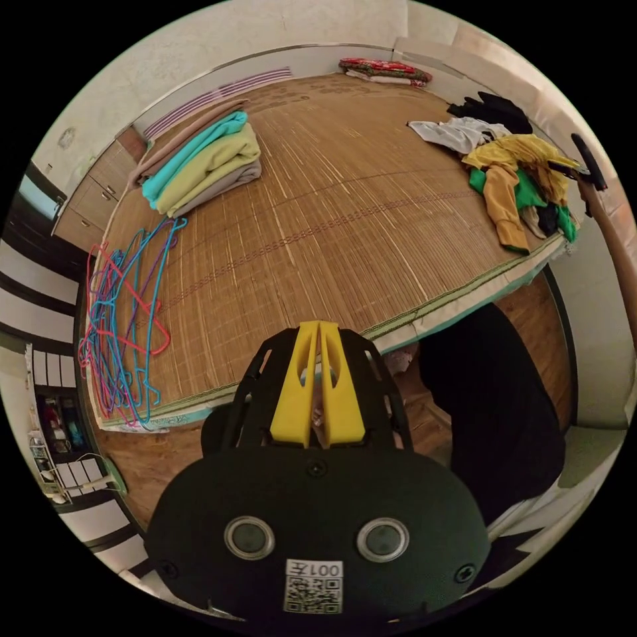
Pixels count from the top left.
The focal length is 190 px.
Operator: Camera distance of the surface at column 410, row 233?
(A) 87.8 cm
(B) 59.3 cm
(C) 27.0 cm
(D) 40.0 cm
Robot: C
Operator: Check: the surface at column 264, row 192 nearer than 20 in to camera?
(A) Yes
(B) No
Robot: A
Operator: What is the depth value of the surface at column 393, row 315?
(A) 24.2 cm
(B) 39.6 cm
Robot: A
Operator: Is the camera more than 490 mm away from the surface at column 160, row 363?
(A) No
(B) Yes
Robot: A
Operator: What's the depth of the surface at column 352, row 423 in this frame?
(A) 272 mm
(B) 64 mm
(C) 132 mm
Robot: B
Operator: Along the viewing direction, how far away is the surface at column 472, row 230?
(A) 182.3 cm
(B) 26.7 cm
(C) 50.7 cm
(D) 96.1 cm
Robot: B
